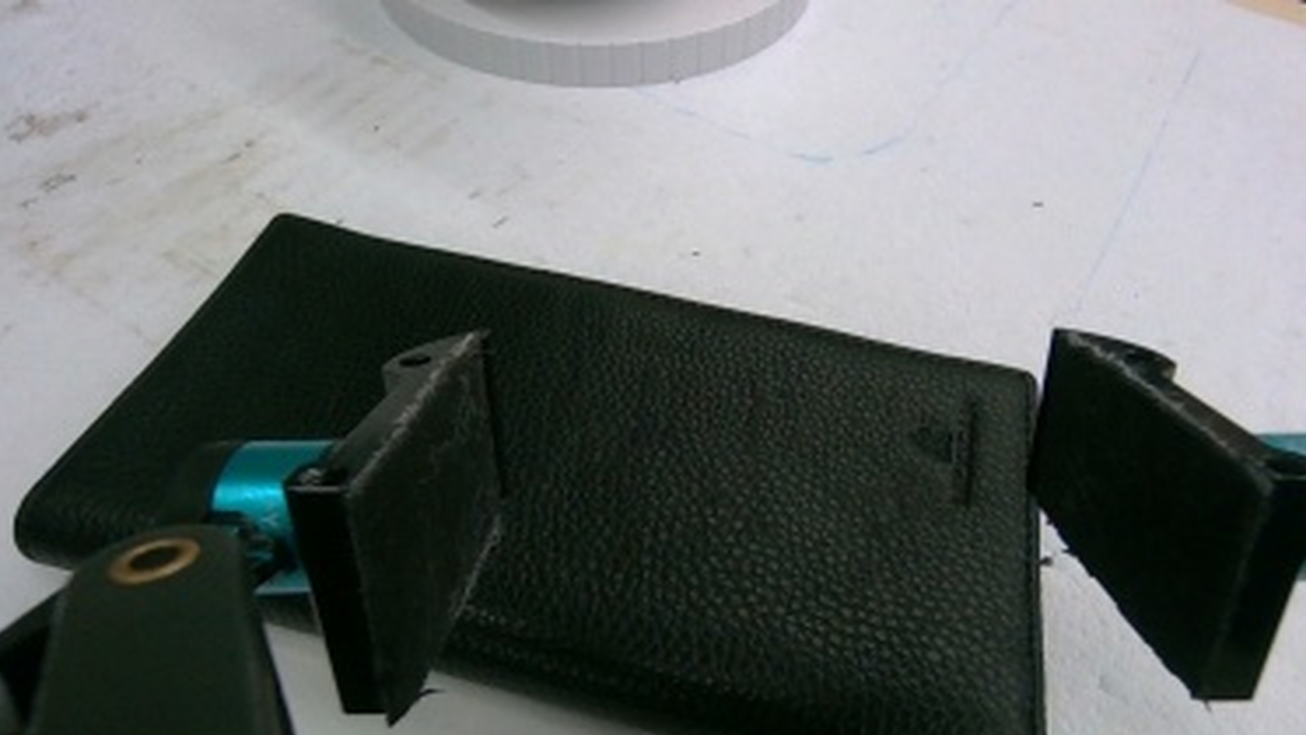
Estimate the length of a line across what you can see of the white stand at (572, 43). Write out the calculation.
Actual span ≈ 12.1 cm
Edge pixels: (421, 43), (772, 43)
Apparent span = 772 - 421 = 351 px
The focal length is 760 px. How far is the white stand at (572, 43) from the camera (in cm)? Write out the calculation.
Depth = focal length * actual span / apparent span = 760 * 12.1 / 351 = 26.2 cm
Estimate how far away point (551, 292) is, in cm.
17.3
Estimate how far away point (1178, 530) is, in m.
0.083
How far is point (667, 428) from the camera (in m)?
0.153
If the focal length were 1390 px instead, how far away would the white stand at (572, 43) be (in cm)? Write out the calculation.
Depth = focal length * actual span / apparent span = 1390 * 12.1 / 351 = 47.9 cm
